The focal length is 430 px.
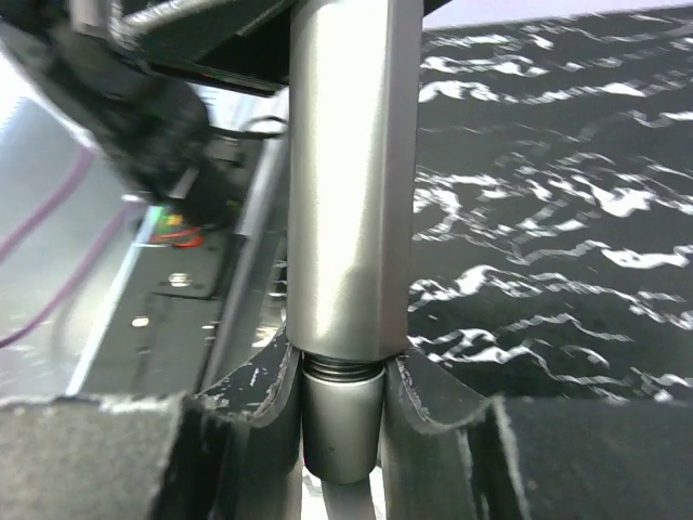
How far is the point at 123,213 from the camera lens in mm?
477

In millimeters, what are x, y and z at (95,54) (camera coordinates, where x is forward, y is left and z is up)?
(224, 136, 112)

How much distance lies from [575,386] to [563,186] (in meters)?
0.17

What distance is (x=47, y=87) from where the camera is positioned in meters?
0.24

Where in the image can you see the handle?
[347, 195]

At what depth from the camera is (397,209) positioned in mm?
101

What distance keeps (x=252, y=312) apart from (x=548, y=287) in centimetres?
24.9

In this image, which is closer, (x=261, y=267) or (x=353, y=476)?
(x=353, y=476)

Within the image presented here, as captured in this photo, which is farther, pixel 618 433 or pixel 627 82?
pixel 627 82

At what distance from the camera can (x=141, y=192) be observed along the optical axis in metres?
0.35

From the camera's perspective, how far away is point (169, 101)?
1.038 ft

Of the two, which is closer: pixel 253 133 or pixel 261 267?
pixel 261 267

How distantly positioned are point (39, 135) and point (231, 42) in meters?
0.64

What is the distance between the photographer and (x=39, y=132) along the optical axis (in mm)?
598

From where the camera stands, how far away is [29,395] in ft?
1.30

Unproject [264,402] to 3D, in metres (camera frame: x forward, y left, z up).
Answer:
(0.074, 0.015, -0.024)

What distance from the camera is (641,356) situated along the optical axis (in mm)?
291
